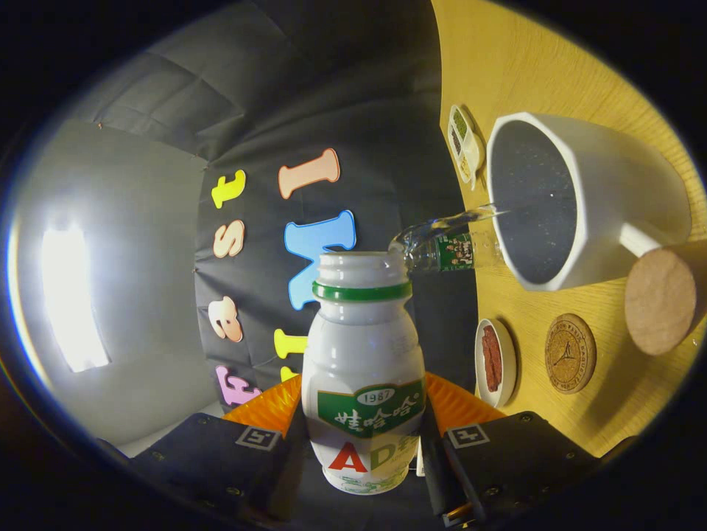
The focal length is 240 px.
Pixel [437, 280] appears at a camera distance of 66.3 cm.
From the viewpoint of this photo, pixel [418, 150] is 74.5 cm away.
Pixel [237, 146] appears at a camera distance of 105.8 cm.
Subtracting the depth of pixel [255, 427] from that of pixel [511, 332] gives 22.8 cm.
Along the camera's viewing axis, pixel [313, 343] is 9.4 cm out.
The camera is separated from pixel [398, 139] by 77.6 cm.
As the crow flies, pixel [398, 139] to pixel [511, 332] is 81.5 cm.
